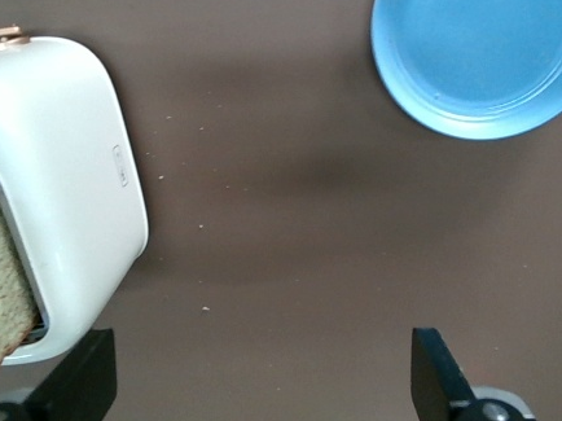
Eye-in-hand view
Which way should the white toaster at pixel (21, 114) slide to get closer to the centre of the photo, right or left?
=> right
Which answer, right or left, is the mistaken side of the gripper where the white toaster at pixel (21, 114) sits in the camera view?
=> right
